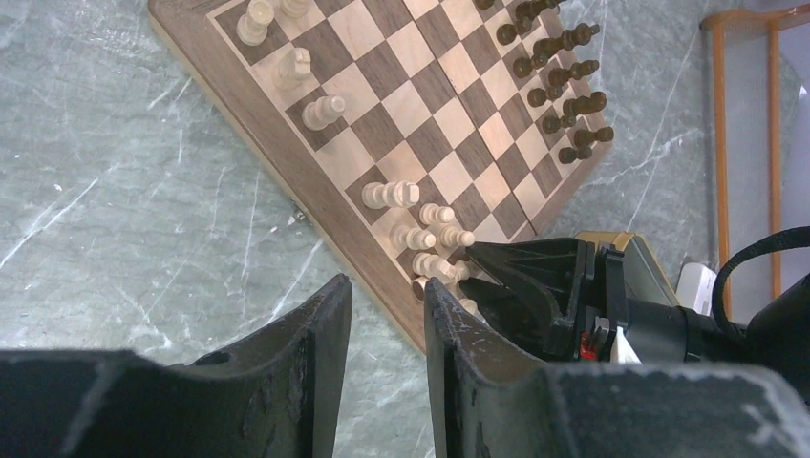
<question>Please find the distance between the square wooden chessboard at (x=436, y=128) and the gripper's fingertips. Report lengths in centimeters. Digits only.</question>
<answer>18.6</answer>
